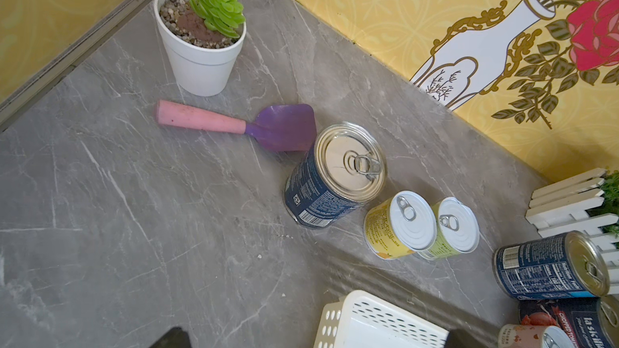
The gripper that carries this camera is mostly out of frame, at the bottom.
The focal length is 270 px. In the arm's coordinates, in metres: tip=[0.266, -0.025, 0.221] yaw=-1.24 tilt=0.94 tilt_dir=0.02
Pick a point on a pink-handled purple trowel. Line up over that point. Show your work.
Pink-handled purple trowel: pixel (234, 126)
Going straight down, the gripper lands at: (233, 325)
Offset right in the picture: about -0.024 m
Offset up in the picture: about 0.217 m
Picture right, in the arm's axes = (cos(yaw), sin(yaw)) = (cos(-1.24), sin(-1.24)) = (0.325, -0.946)
Picture up, in the arm's axes = (-sin(yaw), cos(yaw)) = (0.946, 0.325)
Move = offset right * picture right + offset up * picture up = -0.024 * (0.325, -0.946) + 0.217 * (0.946, 0.325) = (0.197, 0.093) m
New position = tip + move = (0.266, -0.025) + (0.197, 0.093) = (0.463, 0.068) m
Distance to move = sqrt(0.197^2 + 0.093^2) = 0.218 m
Lined up before the move (within 0.02 m)? 0.218 >= 0.02, so no
